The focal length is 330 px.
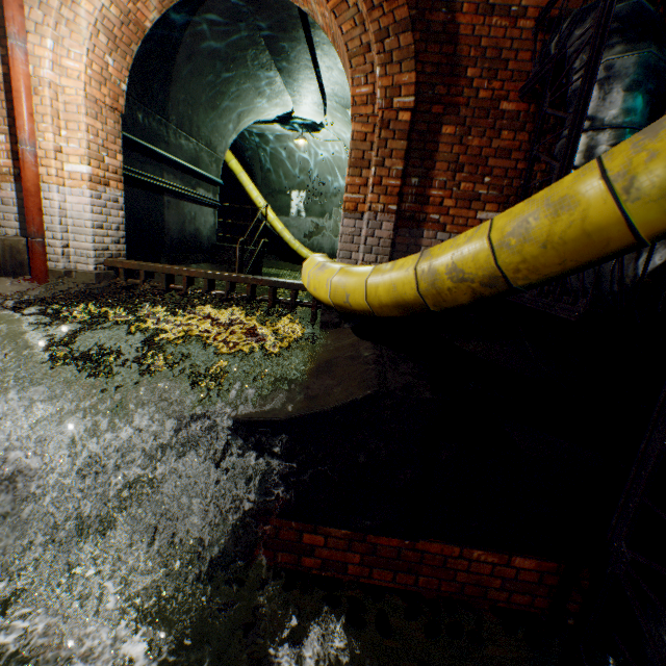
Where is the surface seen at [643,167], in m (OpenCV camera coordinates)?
(1.13, -0.60, 1.21)

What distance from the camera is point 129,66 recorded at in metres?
4.38

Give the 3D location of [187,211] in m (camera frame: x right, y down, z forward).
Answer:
(-3.40, -2.84, 7.81)

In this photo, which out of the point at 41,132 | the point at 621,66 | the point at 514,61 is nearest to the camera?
the point at 621,66

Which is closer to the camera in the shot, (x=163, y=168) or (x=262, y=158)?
(x=163, y=168)

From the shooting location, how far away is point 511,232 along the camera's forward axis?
5.17 feet

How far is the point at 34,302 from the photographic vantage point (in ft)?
12.3

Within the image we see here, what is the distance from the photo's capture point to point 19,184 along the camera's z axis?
13.7ft

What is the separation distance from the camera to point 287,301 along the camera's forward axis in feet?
15.0

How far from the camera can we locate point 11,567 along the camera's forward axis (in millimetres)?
2887

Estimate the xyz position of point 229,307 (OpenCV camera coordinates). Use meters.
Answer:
(-1.43, -0.35, 4.60)

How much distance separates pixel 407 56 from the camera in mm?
3379

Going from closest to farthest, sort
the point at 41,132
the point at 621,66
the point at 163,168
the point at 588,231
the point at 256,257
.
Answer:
the point at 588,231 < the point at 621,66 < the point at 41,132 < the point at 163,168 < the point at 256,257

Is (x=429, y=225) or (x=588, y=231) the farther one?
(x=429, y=225)

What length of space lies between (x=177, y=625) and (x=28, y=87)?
563cm

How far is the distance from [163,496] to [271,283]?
107 inches

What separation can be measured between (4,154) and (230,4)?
159 inches

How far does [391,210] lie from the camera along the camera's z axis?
377 centimetres

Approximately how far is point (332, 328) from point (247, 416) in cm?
227

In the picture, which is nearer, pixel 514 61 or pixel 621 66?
pixel 621 66

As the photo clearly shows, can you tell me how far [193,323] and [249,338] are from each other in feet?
3.32

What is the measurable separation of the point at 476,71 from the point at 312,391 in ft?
12.2

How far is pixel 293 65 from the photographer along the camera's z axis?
22.2ft
